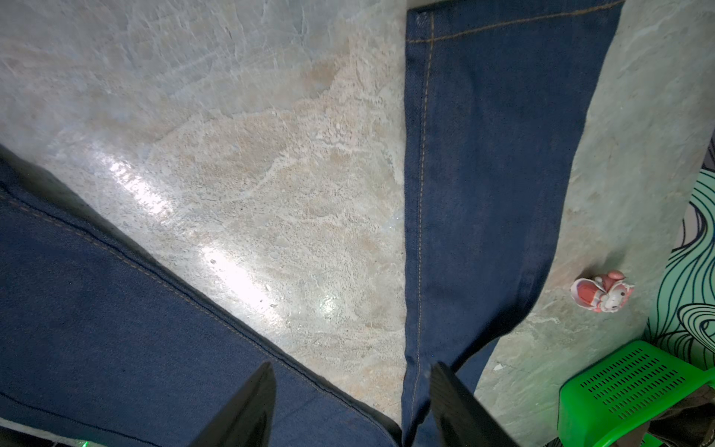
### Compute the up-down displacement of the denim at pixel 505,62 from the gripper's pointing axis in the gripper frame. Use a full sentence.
In the tool frame, the up-or-down offset from the tool line to the denim at pixel 505,62 is 10.7 cm up.

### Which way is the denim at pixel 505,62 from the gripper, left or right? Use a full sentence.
To center on the denim at pixel 505,62, the arm must translate right.

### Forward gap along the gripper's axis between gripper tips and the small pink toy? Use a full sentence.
Along the tool axis, the small pink toy sits beyond the tool tip by 18.1 cm.

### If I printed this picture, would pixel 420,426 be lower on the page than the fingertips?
Yes.

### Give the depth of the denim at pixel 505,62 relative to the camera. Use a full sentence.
Along the camera's viewing axis, the denim at pixel 505,62 is 17.5 cm out.

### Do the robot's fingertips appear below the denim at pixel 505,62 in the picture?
Yes.

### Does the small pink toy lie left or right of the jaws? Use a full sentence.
The side of the gripper that the small pink toy is on is the right.

